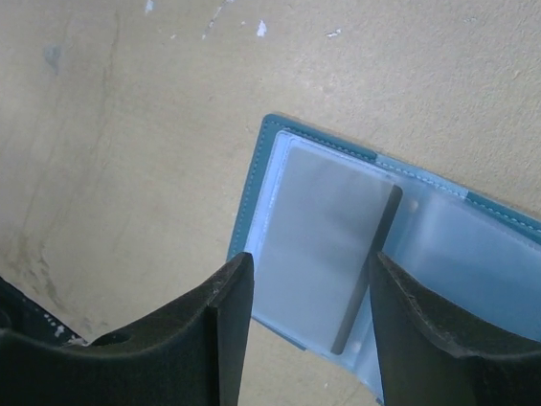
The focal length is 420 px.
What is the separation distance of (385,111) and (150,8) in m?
0.140

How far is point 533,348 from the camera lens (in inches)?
2.46

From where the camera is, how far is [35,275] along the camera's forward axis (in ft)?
1.060

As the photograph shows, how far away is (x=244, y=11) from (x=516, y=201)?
0.147 meters

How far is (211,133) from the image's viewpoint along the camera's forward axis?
0.724ft

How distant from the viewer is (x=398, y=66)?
0.548 feet

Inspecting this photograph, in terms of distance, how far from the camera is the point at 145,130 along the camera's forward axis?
0.244m

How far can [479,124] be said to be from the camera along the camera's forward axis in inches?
6.07

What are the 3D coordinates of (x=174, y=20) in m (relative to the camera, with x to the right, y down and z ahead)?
(-0.048, -0.093, 0.222)

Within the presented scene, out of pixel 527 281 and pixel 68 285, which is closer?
pixel 527 281

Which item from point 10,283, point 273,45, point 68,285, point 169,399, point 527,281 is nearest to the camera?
point 169,399

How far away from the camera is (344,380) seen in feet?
0.662

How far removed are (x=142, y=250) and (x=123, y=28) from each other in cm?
12.7

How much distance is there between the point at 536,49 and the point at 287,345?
174 millimetres

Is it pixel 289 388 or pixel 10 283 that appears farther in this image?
pixel 10 283

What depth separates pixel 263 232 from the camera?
0.671ft

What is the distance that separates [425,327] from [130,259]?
22.3cm

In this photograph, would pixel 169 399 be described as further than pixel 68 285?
No

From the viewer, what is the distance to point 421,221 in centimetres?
16.1

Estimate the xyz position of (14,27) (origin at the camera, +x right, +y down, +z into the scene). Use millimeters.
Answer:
(-163, -113, 289)

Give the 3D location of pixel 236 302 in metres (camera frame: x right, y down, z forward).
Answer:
(-0.009, 0.028, 0.118)

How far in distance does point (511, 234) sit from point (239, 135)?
5.19 inches

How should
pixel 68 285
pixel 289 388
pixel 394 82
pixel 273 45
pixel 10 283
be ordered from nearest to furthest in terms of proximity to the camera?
pixel 394 82 → pixel 273 45 → pixel 289 388 → pixel 68 285 → pixel 10 283
